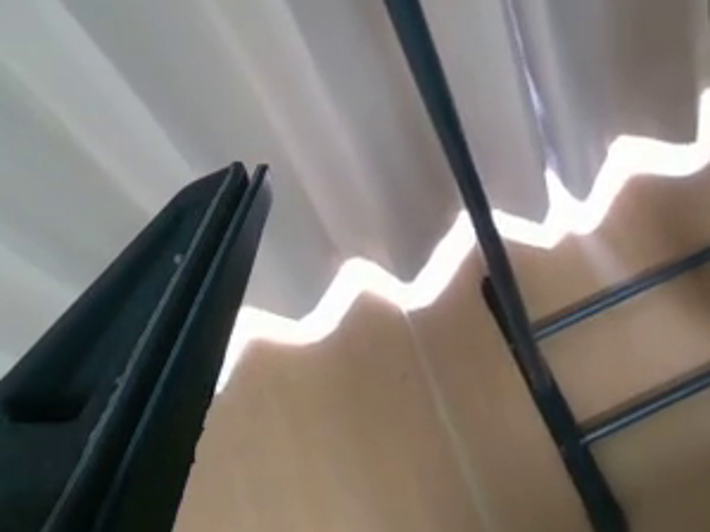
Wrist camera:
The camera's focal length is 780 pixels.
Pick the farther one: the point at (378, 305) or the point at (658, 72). point at (378, 305)
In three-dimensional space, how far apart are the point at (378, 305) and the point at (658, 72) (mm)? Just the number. 510
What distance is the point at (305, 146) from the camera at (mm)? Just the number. 815
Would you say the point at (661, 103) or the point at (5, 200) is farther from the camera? point at (661, 103)
